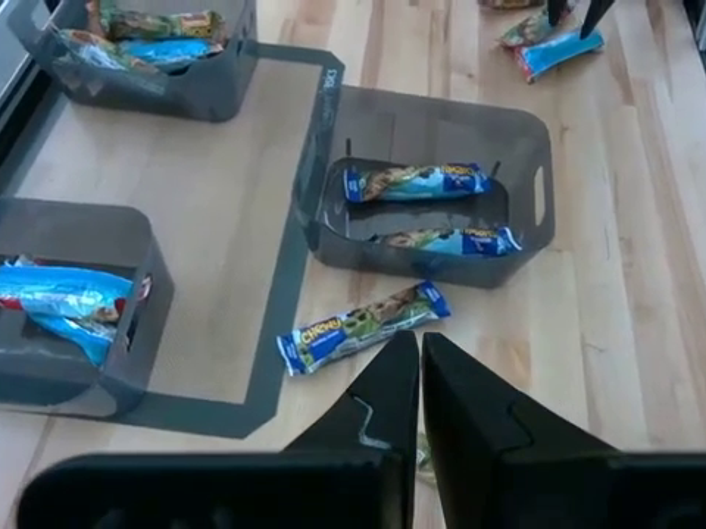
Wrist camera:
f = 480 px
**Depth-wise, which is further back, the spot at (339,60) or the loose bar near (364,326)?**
the spot at (339,60)

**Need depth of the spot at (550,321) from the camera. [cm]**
39.3 cm

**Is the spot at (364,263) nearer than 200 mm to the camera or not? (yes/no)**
no

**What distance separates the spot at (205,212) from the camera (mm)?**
436 mm

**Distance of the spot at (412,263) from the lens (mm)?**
387 mm

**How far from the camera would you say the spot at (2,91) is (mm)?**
480 mm

